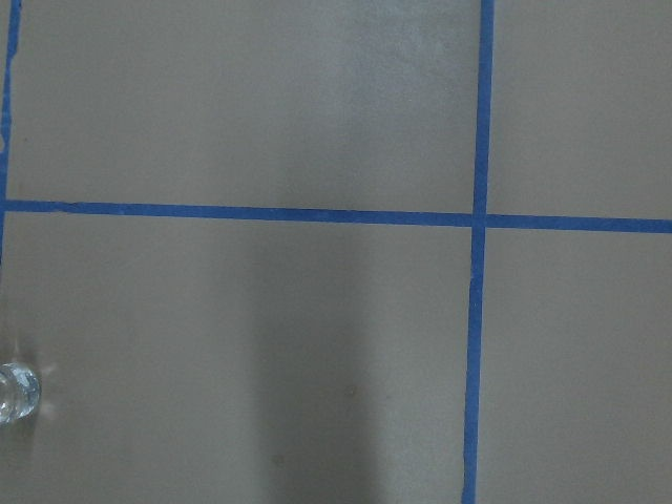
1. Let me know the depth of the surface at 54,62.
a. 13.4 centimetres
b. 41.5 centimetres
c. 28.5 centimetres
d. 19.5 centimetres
b
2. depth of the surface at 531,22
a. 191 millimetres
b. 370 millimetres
b
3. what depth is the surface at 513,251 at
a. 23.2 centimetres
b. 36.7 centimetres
b
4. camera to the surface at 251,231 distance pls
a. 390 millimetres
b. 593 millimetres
a
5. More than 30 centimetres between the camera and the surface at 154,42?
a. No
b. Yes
b
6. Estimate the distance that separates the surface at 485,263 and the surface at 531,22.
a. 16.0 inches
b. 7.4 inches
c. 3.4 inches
b
